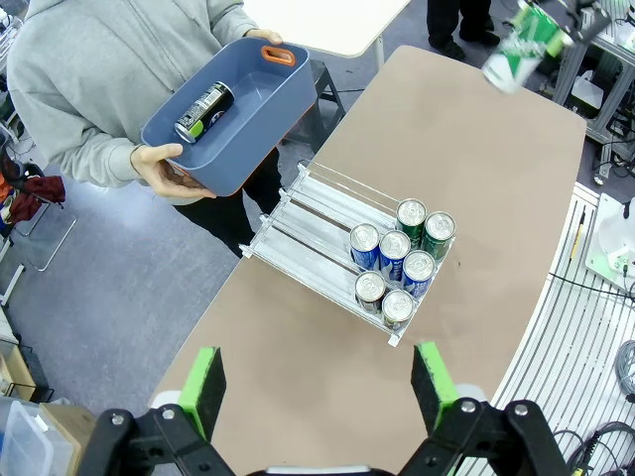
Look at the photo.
pixel (119, 43) distance from lens = 47.3 centimeters
pixel (227, 320)-to-pixel (16, 315) depth gap = 118.7 centimeters
depth reading for pixel (366, 309) = 63.4 centimeters
